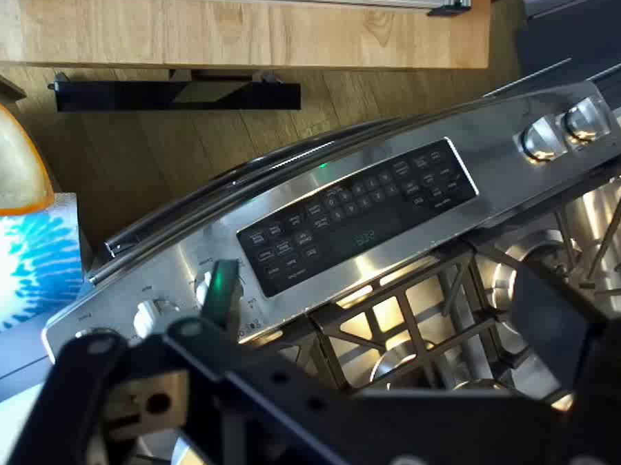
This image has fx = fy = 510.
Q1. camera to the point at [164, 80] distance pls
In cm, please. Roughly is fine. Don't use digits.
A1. One hundred thirty-one centimetres.

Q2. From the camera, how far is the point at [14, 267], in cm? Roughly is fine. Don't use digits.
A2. One hundred two centimetres.

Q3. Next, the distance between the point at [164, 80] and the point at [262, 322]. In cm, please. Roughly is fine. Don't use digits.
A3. Ninety-six centimetres.

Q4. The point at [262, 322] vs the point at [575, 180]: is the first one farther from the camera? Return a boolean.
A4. False

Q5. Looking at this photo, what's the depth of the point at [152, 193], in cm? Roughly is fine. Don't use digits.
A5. One hundred forty-three centimetres.

